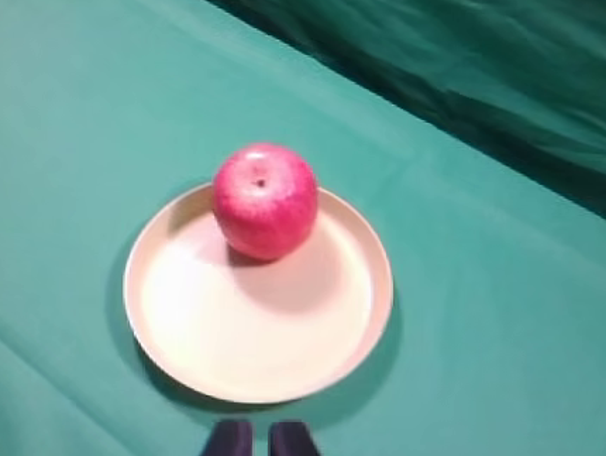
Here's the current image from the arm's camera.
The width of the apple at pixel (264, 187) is 2.8 inches.
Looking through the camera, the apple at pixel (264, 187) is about 18.0 inches away.
